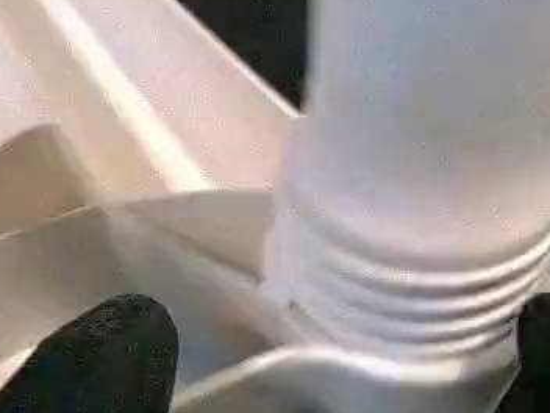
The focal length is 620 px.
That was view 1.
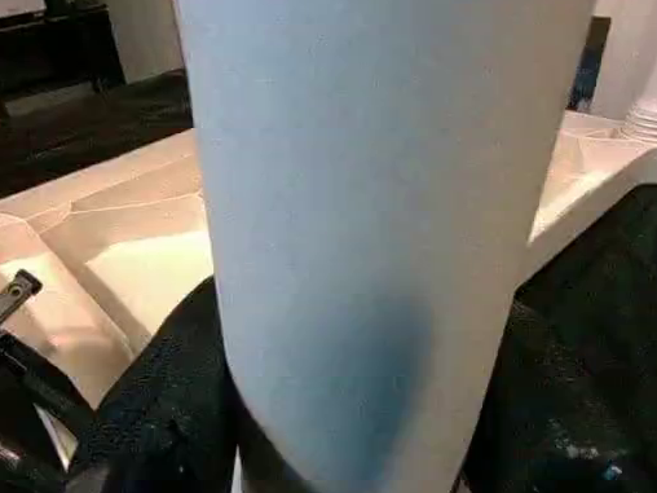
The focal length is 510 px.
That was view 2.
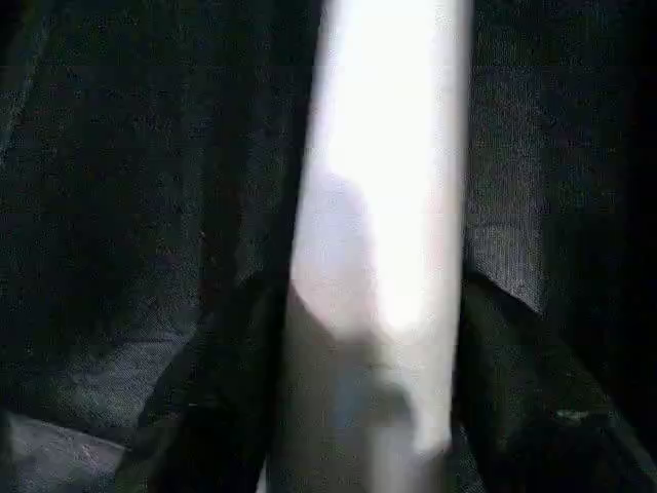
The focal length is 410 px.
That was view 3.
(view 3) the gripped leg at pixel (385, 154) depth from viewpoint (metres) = 0.087
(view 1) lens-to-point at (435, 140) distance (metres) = 0.084
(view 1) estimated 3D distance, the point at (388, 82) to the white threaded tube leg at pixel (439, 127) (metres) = 0.009
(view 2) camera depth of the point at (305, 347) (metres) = 0.060
